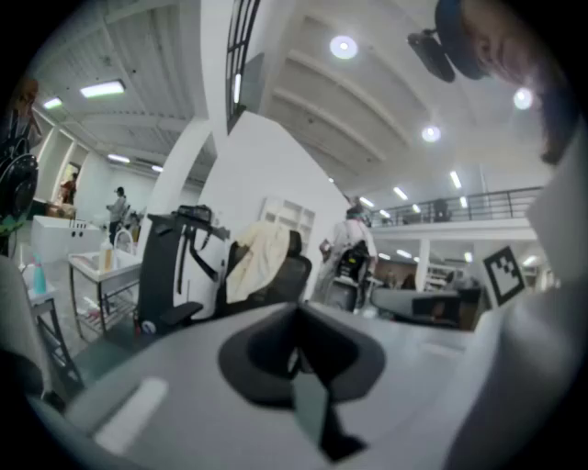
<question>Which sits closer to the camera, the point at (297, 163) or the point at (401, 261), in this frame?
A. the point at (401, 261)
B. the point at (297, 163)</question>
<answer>B</answer>
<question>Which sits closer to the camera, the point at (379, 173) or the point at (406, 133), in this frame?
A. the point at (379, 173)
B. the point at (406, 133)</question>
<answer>B</answer>
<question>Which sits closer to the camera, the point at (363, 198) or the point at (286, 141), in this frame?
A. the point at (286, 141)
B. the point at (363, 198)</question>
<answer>A</answer>
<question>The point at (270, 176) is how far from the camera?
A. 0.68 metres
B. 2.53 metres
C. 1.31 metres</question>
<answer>B</answer>
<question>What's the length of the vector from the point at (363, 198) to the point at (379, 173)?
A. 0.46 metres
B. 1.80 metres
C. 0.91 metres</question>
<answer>B</answer>
